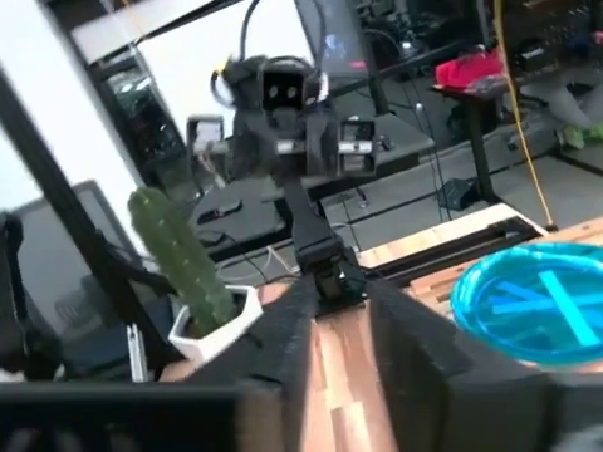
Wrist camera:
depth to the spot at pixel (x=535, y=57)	2.047 m
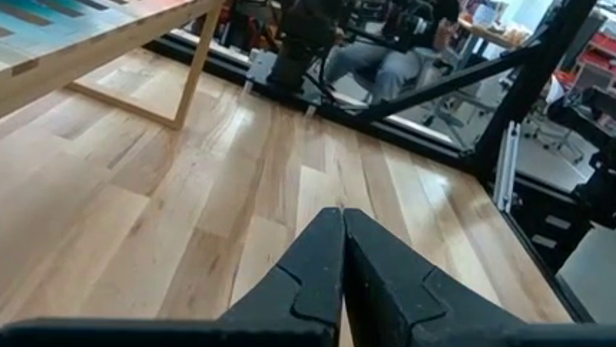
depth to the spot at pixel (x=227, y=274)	0.363 m
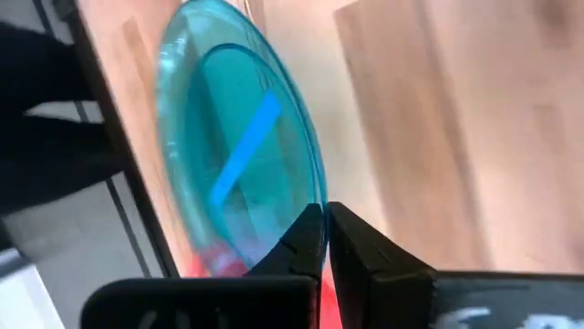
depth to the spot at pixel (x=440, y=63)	0.129 m
